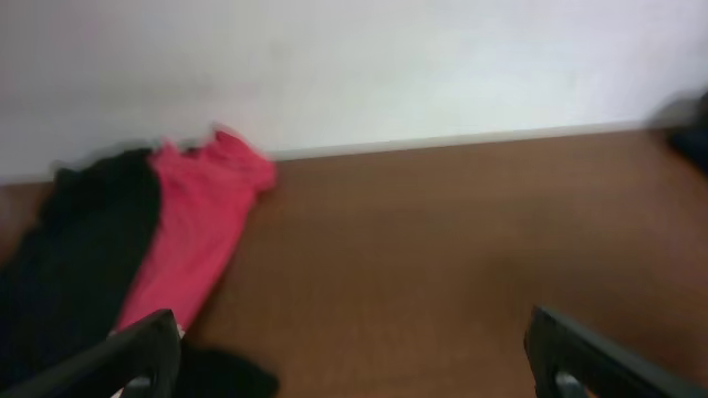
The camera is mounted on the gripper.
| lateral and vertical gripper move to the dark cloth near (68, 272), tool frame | 31.6 centimeters left, then 17.2 centimeters down. |
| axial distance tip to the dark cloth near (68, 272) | 24.5 centimeters. |
